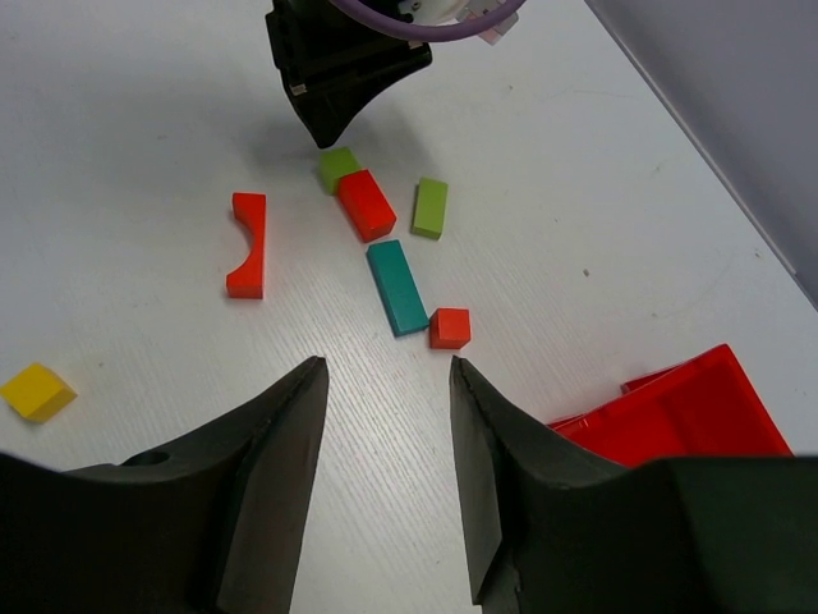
how far left-right is the teal block at <407, 316> relative to the hand
Answer in a sentence.
Lining my fingers up with the teal block at <407, 316> takes a sideways move of 0.003m right.
Is the gripper going to be short of the green bar at <430, 207> even after moving 0.4m in the direction it points?
No.
Tell me whether the green bar at <430, 207> is left or right of the end effector. Answer in a sentence.
Compared with the jaws, the green bar at <430, 207> is off to the right.
How far in front of the end effector tip, along its axis, is the red block at <364, 204>? Answer in a sentence.
The approach depth from the fingertips to the red block at <364, 204> is about 0.234m.
For this image, determine the depth of the teal block at <407, 316>. Answer in a sentence.
The teal block at <407, 316> lies at roughly 0.384m from the camera.
